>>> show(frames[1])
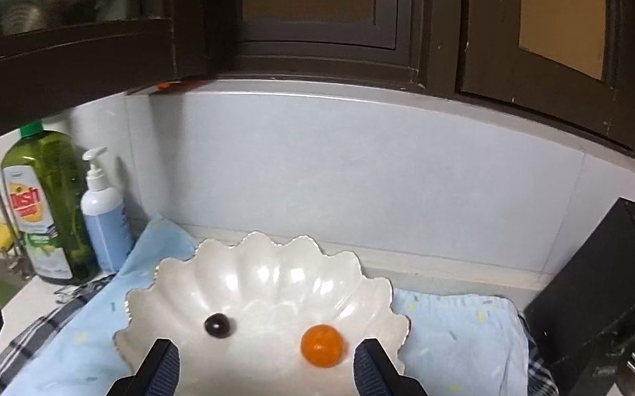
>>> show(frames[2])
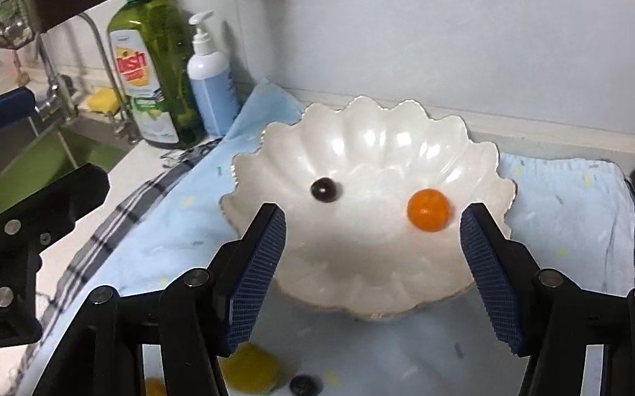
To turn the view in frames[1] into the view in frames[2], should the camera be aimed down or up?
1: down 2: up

1

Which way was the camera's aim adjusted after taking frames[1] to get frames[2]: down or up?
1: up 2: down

2

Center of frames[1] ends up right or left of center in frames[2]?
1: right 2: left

1

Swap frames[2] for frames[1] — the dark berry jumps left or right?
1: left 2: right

1

